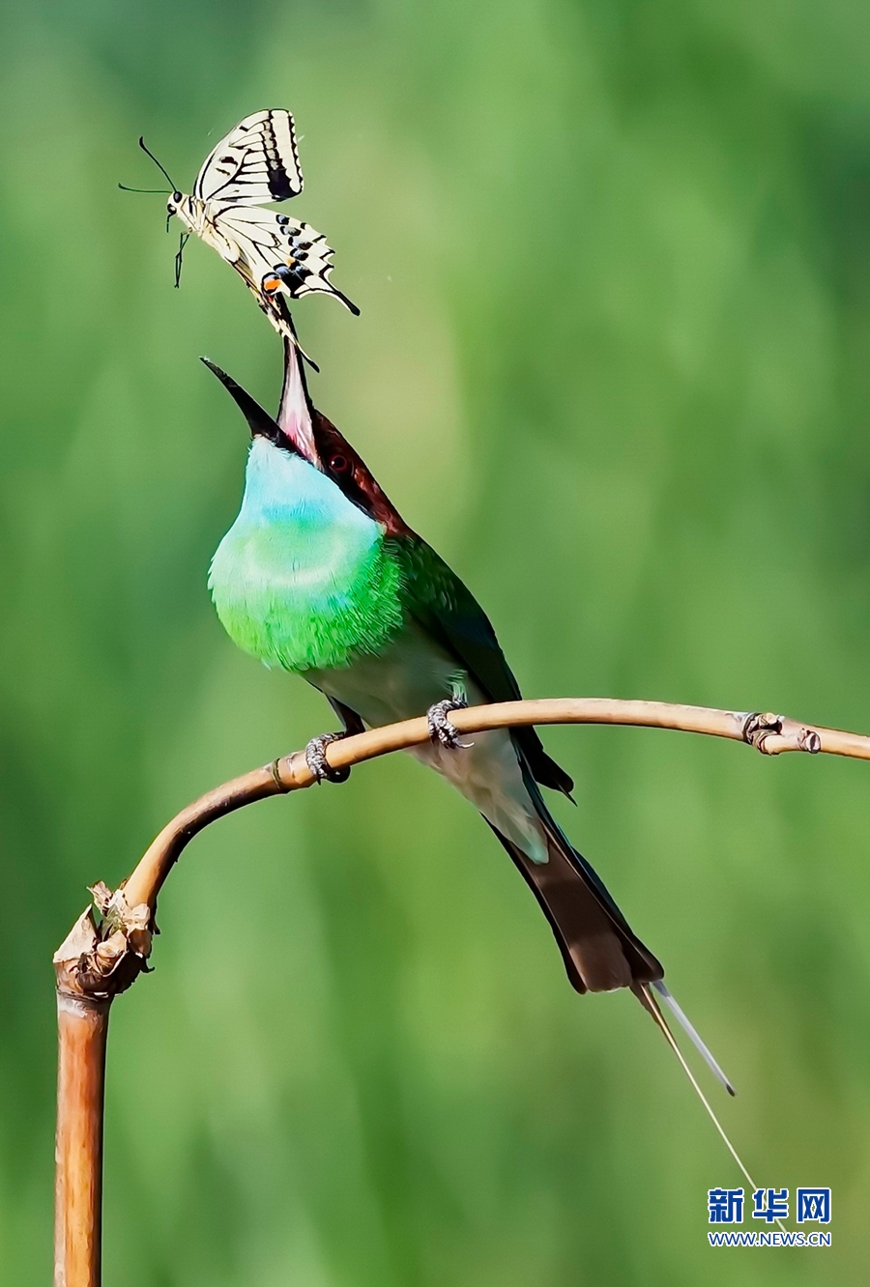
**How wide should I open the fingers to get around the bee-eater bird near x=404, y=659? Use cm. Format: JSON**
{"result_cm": 6.1}

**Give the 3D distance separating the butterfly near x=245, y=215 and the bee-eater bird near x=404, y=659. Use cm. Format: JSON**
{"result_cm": 13.1}

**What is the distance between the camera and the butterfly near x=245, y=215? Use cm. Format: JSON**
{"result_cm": 63.0}

